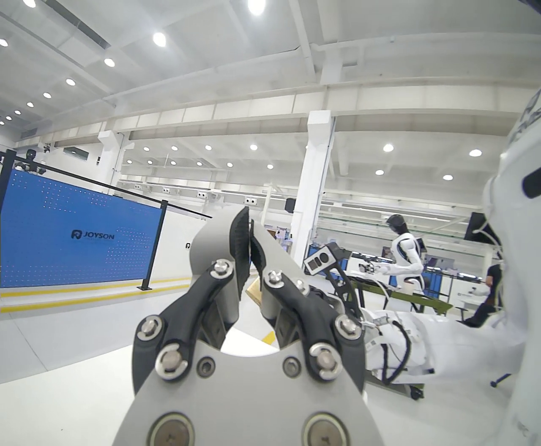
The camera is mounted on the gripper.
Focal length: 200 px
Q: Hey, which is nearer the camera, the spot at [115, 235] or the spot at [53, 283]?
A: the spot at [53, 283]
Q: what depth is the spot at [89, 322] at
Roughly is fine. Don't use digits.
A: one hundred fifty-one centimetres
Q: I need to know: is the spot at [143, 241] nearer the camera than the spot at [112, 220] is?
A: no
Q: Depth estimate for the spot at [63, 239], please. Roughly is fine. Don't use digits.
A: one hundred seventy centimetres
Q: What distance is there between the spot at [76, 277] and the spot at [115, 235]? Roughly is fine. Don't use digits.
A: fifty-two centimetres
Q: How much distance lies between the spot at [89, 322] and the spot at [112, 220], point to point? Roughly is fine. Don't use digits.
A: one hundred centimetres
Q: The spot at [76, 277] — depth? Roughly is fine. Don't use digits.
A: one hundred eighty-three centimetres
